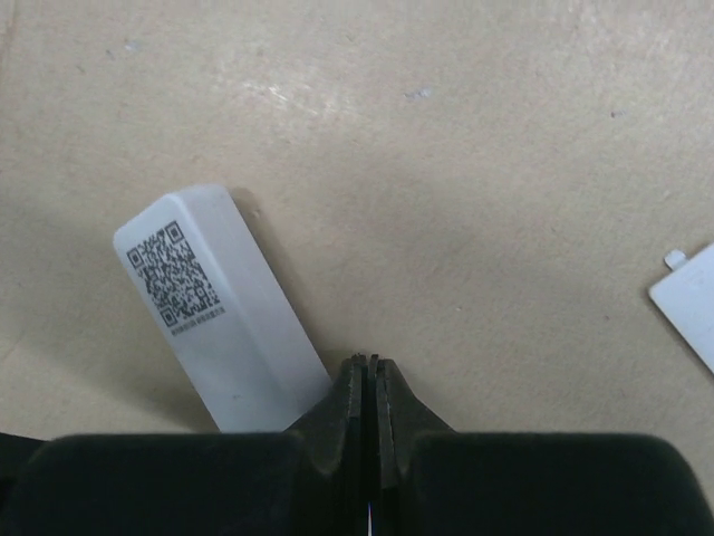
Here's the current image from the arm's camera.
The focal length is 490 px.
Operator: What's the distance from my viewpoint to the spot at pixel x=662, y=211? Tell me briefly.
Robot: The spot at pixel x=662, y=211 sits about 0.133 m away.
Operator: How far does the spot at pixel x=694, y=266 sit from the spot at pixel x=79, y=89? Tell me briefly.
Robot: approx 0.194 m
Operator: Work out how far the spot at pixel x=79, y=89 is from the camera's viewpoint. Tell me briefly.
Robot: 0.159 m.
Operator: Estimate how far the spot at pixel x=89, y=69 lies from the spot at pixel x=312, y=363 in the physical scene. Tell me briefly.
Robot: Around 0.117 m, point to point.
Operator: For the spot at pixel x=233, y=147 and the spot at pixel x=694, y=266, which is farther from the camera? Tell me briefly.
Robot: That would be the spot at pixel x=233, y=147.
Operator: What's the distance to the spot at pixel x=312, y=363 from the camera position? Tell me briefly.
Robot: Around 0.146 m.
